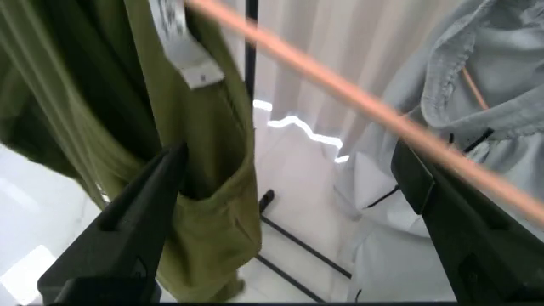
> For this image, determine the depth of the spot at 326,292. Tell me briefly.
Roughly 40.0 inches.
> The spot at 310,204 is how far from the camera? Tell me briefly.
Around 46.5 inches.
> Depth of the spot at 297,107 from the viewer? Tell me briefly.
It's 54.7 inches away.
